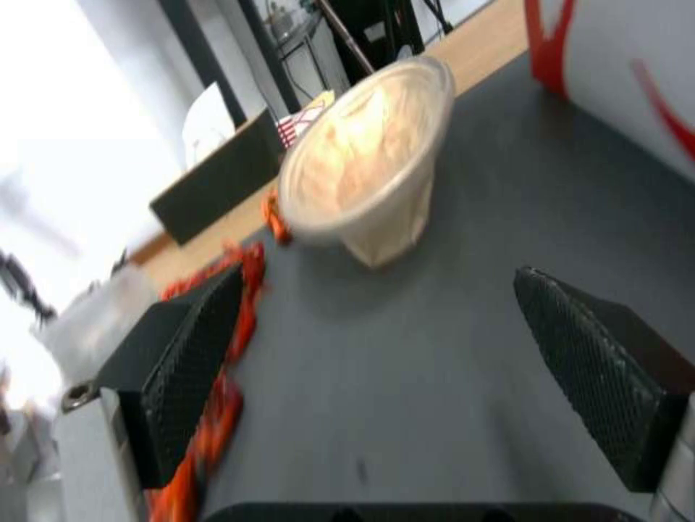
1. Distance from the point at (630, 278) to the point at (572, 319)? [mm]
roughly 129 mm
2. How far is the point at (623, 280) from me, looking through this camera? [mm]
roughly 190 mm
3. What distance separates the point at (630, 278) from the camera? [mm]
roughly 189 mm
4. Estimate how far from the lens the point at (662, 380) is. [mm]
roughly 72 mm
